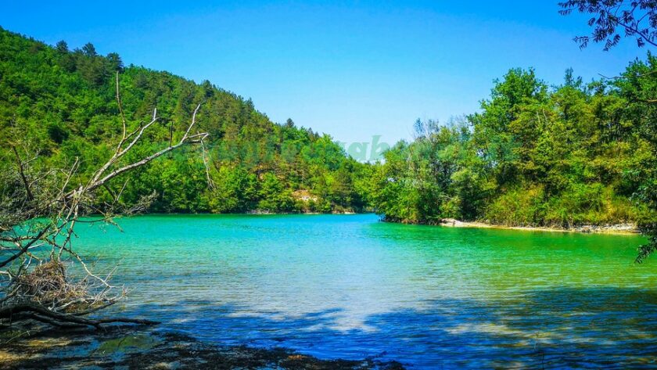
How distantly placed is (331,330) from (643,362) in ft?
18.9

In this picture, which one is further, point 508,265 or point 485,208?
point 485,208

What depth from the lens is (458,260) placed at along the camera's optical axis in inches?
947

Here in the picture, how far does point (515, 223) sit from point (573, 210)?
7.52 meters

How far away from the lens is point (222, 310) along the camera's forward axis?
12.3 metres

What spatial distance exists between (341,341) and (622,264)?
17.9m

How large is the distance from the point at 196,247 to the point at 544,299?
23.0 m

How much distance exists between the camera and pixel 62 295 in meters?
10.5

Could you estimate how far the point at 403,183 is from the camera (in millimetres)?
67188

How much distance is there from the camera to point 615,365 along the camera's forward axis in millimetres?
7516

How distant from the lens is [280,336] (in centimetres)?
971

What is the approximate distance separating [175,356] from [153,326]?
2.86m

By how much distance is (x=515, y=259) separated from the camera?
2448 cm

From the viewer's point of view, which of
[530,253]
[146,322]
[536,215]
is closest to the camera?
[146,322]

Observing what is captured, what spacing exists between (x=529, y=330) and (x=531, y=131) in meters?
50.7

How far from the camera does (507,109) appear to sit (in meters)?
65.8

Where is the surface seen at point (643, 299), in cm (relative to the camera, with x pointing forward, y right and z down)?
(1310, 884, 321)

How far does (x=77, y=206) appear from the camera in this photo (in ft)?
25.7

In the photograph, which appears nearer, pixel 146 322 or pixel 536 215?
pixel 146 322

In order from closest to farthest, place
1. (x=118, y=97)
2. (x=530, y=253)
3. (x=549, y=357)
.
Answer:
(x=118, y=97), (x=549, y=357), (x=530, y=253)

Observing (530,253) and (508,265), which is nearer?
(508,265)

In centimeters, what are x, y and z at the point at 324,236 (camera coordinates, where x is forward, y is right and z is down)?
(4366, -33, 483)

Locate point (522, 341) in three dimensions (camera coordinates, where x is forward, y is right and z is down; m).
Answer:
(9.12, 3.80, 3.06)
